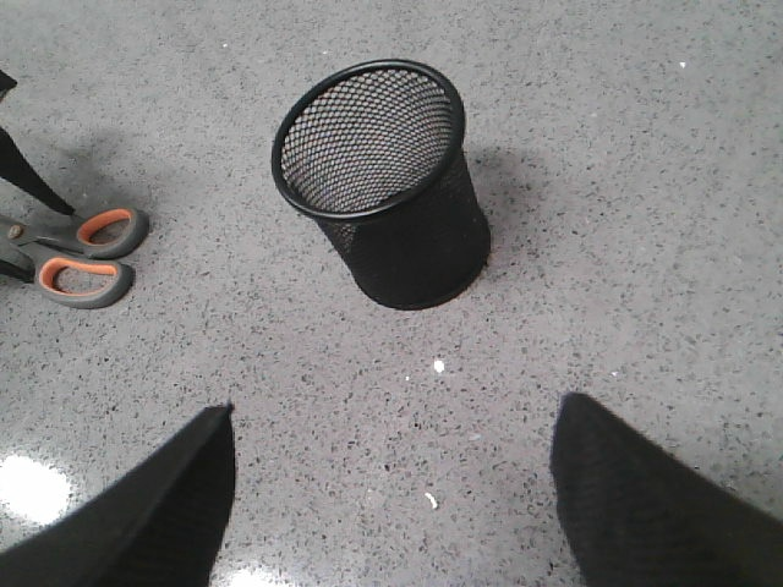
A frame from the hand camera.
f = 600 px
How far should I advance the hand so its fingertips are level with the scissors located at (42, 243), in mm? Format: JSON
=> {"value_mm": 315}
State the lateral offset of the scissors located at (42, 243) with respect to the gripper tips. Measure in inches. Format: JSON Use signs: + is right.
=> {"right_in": -9.7}
